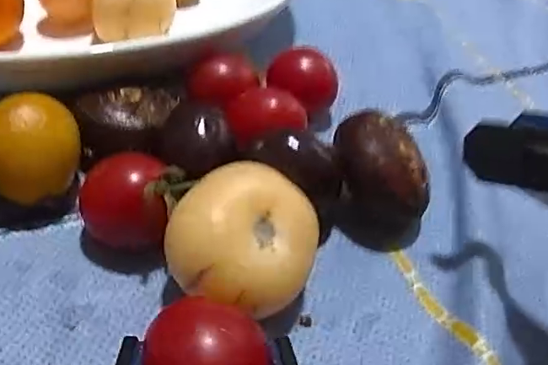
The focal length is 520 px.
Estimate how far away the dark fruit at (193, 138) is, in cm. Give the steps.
Physical span ≈ 2.5 cm
Opposite edges: (159, 156), (227, 121)
Span in the image = sqrt((227 - 159)^2 + (156 - 121)^2) = 76 px
Depth = focal length * physical span / span in the image = 520 * 2.5 / 76 = 17.1 cm
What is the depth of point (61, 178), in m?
0.16
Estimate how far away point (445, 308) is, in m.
0.15
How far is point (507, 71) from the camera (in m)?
0.26
